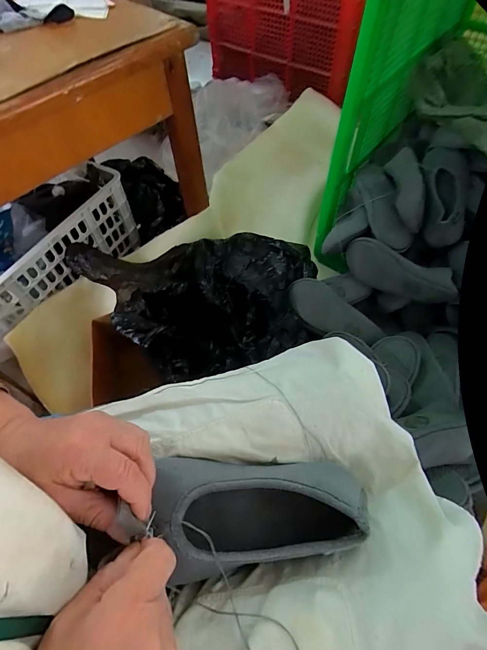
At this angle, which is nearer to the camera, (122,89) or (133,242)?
(122,89)

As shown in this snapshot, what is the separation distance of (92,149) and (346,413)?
1.747 ft

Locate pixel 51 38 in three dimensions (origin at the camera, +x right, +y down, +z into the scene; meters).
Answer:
(-0.301, -0.450, 0.550)

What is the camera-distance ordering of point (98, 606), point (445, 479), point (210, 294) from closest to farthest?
point (98, 606) → point (445, 479) → point (210, 294)

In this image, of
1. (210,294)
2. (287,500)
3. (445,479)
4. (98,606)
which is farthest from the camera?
(210,294)

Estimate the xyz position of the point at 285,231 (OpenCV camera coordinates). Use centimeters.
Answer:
(12.3, -27.5, 103.4)

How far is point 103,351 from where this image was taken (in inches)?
31.81

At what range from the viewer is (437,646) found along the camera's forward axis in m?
0.260

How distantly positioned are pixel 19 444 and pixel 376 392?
0.325 metres

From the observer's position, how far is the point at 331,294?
2.559ft

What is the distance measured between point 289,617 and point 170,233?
2.347ft

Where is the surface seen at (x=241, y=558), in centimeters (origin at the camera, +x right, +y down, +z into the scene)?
(-0.1, 18.8, 28.2)

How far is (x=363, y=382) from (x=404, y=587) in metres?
0.173

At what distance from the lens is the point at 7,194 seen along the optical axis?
18.98 inches

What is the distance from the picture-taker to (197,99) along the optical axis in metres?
1.303

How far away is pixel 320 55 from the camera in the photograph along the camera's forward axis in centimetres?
126.9

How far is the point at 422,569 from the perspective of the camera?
272mm

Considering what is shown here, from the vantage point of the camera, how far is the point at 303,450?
1.128 ft

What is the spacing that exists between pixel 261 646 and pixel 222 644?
0.107 ft

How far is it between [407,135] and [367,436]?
861mm

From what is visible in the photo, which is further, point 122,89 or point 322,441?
point 122,89

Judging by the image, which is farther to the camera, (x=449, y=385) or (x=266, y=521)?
(x=449, y=385)

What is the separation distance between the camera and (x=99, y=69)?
479 millimetres
